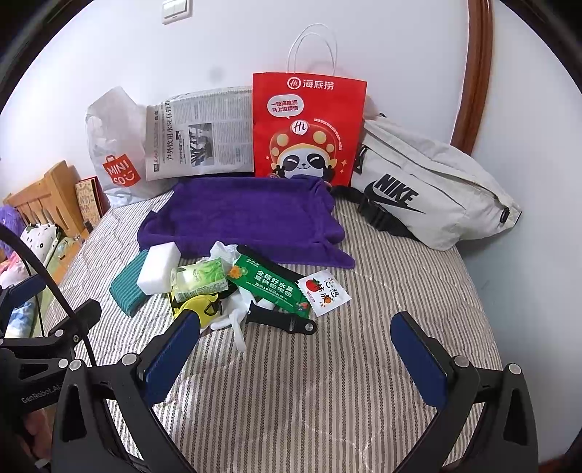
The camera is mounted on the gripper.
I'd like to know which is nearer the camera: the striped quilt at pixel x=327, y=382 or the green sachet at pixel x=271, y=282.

The striped quilt.

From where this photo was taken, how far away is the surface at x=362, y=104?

0.373m.

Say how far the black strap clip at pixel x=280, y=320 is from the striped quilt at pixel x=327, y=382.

0.104m.

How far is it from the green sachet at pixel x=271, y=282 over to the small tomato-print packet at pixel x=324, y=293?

0.079m.

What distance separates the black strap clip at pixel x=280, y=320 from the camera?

0.288m.

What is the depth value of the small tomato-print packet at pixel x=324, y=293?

0.323m.

